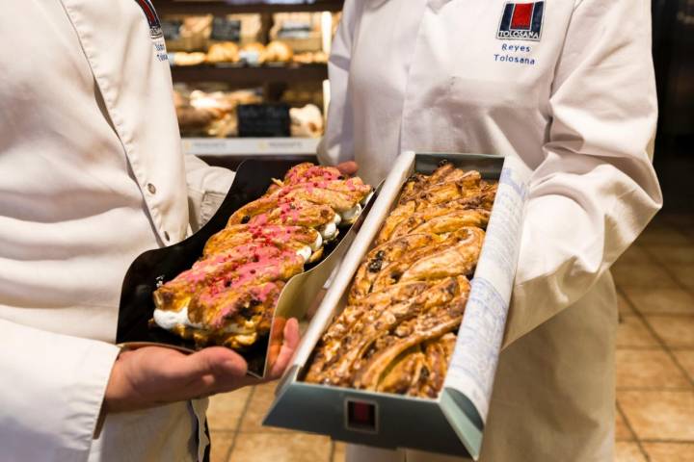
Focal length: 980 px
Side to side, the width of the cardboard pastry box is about 0.162 meters.
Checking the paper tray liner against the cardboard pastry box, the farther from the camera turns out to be the paper tray liner.
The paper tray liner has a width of 0.166 meters.
